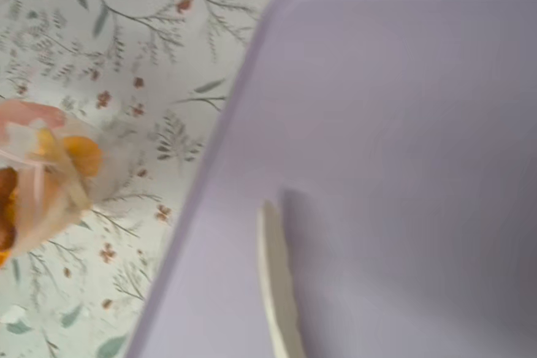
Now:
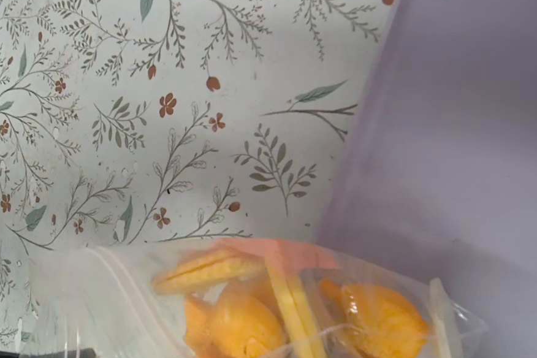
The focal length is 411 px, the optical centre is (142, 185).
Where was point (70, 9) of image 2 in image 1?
[40, 32]
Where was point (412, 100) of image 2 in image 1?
[268, 86]
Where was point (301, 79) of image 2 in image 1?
[199, 77]
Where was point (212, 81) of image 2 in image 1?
[138, 81]
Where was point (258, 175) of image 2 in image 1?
[162, 147]
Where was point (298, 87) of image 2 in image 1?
[197, 83]
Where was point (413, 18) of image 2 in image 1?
[273, 33]
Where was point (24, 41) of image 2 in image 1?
out of view
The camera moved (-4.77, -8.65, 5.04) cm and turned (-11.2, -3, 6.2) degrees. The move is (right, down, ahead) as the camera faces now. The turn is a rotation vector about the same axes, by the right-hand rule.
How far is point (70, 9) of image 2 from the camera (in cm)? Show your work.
In image 1: (40, 32)
Lens distortion: small, but non-square pixels can throw off triangulation
Estimated depth ~ 39.3 cm
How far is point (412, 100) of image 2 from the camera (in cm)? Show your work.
In image 1: (268, 86)
Lens distortion: small, but non-square pixels can throw off triangulation
Estimated depth ~ 21.1 cm
